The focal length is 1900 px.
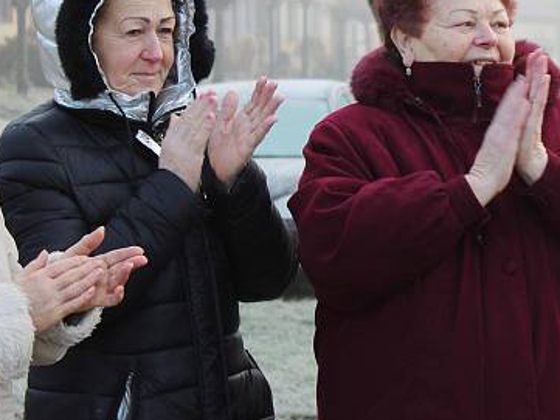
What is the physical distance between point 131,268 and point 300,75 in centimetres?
5543

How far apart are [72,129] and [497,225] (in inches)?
35.0

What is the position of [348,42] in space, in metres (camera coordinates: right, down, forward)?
(2.31, -5.67, 64.61)

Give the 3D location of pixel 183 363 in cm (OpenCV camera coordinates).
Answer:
(-19, 30, 375)

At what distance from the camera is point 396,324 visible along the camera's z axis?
11.7 feet

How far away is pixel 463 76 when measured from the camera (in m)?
3.59

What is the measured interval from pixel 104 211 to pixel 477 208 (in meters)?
0.79

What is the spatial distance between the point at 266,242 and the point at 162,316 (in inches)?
11.0

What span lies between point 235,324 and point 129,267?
0.49m

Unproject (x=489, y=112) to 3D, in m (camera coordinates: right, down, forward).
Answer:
(0.40, -0.19, 3.63)

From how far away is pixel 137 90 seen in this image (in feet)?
12.8

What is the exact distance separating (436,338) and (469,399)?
127 millimetres

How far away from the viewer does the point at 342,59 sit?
207ft

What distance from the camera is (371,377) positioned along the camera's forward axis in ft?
11.8

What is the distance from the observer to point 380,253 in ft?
11.4

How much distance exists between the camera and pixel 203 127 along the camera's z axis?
3.80 meters

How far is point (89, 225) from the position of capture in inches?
149

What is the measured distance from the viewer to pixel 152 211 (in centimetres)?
372
